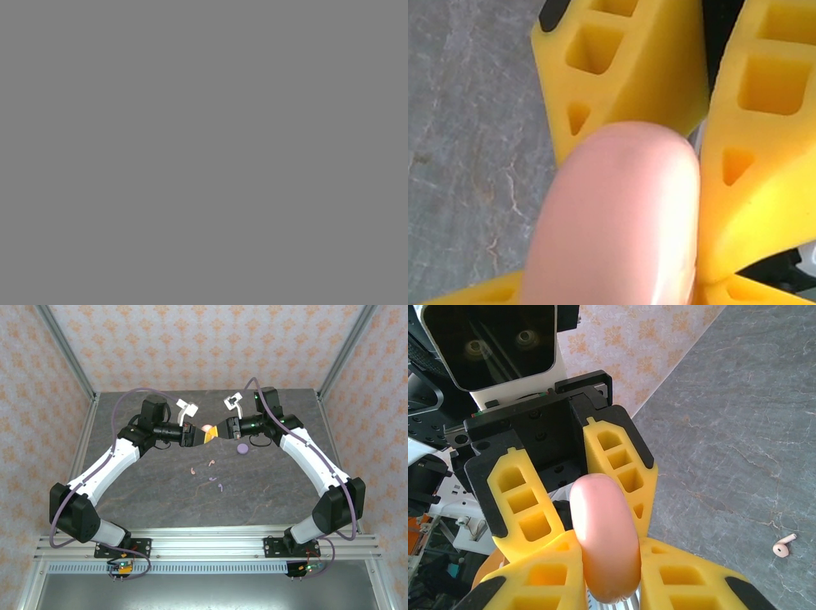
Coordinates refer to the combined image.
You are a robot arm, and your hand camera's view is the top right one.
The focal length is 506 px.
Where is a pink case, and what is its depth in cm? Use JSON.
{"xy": [611, 258], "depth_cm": 5.7}
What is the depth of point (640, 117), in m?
0.10
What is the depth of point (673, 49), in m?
0.11
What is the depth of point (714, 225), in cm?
7.7
